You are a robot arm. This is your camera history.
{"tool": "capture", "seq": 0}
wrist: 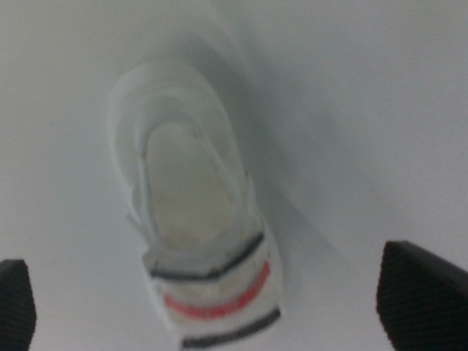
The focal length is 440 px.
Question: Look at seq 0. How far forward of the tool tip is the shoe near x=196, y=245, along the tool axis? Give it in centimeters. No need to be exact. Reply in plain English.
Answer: Ignoring sideways offset, the shoe near x=196, y=245 is ahead of the fingertips along the approach axis by 6cm.

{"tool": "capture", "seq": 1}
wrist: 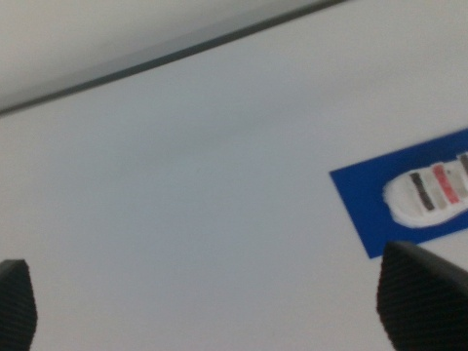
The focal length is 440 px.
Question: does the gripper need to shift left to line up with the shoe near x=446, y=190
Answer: no

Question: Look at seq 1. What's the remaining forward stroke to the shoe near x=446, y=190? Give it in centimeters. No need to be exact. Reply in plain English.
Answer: In the gripper's forward direction, the gap from the tips to the shoe near x=446, y=190 measures 29cm.

